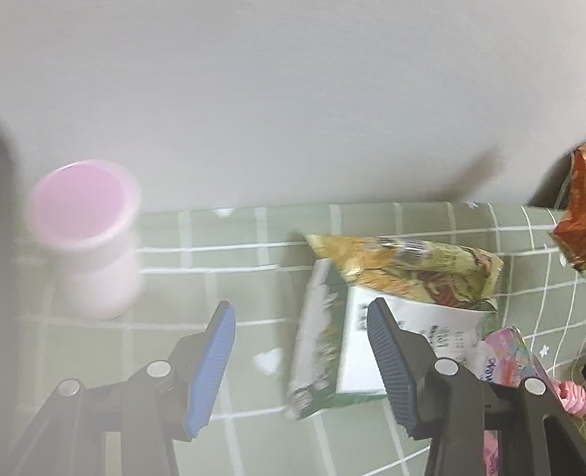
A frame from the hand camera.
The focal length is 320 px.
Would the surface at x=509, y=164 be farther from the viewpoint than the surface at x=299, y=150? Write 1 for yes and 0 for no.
1
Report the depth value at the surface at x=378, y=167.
approximately 8.0 inches
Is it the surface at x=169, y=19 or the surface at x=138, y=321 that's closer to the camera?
the surface at x=169, y=19
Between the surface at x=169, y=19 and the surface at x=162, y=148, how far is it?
approximately 2.8 inches
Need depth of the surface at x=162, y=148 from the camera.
approximately 6.2 inches
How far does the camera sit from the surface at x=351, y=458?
approximately 5.6 inches
